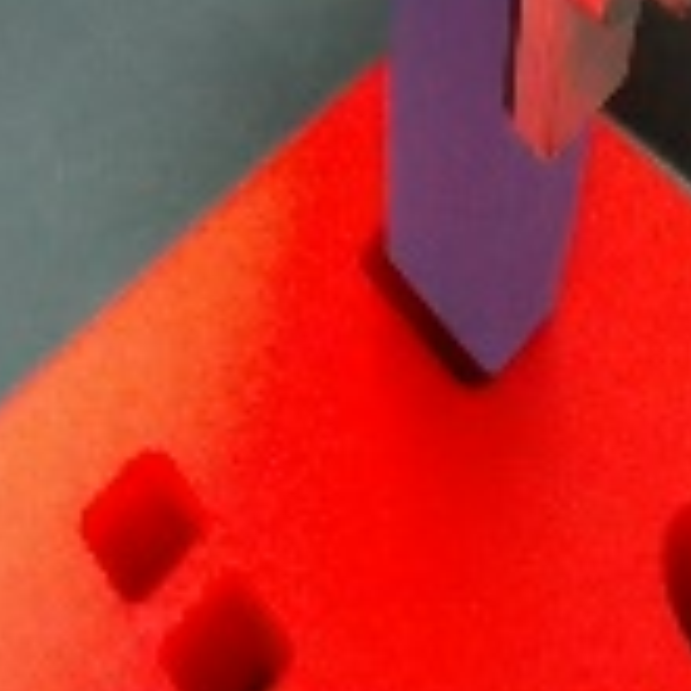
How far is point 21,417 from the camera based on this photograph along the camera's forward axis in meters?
0.199

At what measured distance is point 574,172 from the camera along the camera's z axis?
17.4 cm

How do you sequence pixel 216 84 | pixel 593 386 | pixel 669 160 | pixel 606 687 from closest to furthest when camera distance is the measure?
pixel 606 687, pixel 593 386, pixel 669 160, pixel 216 84

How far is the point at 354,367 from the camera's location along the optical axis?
0.651 feet

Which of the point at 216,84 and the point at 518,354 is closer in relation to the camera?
the point at 518,354

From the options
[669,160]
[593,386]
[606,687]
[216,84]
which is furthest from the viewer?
[216,84]

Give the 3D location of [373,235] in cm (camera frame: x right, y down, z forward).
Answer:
(0.6, -1.8, 21.1)

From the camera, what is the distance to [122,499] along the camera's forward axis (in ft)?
0.647

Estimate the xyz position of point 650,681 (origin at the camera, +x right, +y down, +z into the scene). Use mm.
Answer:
(52, 43, 171)

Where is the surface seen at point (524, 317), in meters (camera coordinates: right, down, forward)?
(0.035, -0.004, 0.188)

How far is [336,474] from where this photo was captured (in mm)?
190

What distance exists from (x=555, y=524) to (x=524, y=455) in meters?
0.012

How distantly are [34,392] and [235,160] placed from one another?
10.1 cm

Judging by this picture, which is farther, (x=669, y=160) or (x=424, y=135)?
(x=669, y=160)

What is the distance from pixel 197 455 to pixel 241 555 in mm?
18

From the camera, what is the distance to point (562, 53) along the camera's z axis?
0.423ft

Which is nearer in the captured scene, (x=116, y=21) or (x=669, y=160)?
(x=669, y=160)

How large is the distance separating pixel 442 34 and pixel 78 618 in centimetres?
10.0

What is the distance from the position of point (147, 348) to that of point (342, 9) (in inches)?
5.37

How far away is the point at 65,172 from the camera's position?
287 millimetres

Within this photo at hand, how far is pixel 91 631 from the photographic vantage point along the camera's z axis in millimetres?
182

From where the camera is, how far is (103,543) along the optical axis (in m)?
0.198

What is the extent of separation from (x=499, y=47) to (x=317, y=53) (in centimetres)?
15.8
